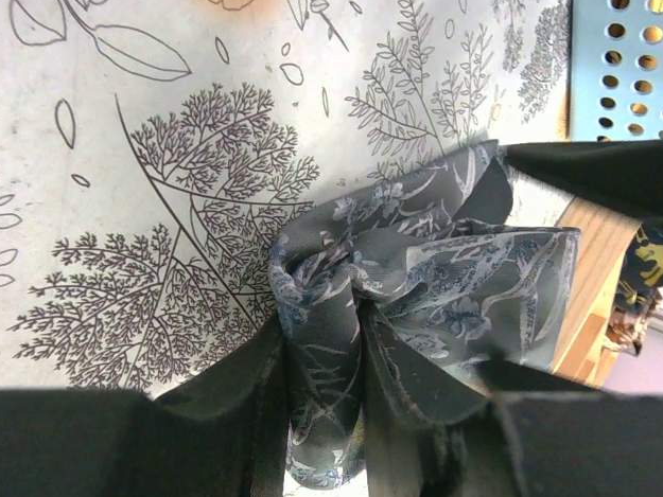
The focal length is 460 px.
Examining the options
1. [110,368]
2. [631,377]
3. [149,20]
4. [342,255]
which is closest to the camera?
[149,20]

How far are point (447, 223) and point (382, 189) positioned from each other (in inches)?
1.72

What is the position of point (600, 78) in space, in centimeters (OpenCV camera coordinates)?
(14.3, -9.0, 24.4)

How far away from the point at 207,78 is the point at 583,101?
0.239m

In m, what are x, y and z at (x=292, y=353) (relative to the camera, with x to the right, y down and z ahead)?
(-0.008, 0.022, 0.097)

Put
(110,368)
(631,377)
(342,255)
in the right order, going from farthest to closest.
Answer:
(631,377)
(342,255)
(110,368)

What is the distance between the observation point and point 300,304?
0.115m

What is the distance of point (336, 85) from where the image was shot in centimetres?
13.3

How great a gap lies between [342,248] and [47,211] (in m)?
0.079

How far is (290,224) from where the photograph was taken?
0.452 feet

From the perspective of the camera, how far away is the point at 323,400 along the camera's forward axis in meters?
0.120

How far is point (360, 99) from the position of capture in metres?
0.142

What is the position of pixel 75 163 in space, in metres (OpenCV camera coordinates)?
(-0.050, -0.017, 0.090)

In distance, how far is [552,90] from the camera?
9.86 inches

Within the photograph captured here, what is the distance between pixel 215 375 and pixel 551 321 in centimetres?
12.2

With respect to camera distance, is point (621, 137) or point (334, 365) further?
point (621, 137)

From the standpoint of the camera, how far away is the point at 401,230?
164mm

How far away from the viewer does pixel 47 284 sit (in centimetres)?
9.4

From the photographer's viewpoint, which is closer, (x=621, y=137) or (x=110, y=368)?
(x=110, y=368)

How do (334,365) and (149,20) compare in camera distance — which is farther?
(334,365)

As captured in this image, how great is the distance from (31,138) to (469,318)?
0.127 metres

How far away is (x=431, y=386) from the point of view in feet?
0.259

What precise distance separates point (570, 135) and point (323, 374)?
253 mm
